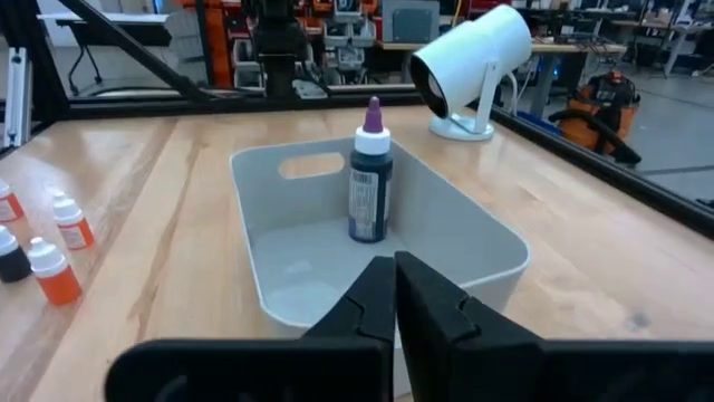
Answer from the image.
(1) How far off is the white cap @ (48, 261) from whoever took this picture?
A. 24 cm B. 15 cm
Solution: A
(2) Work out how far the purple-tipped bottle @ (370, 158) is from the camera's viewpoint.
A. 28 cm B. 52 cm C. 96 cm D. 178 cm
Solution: A
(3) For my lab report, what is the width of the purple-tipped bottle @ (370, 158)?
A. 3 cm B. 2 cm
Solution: A
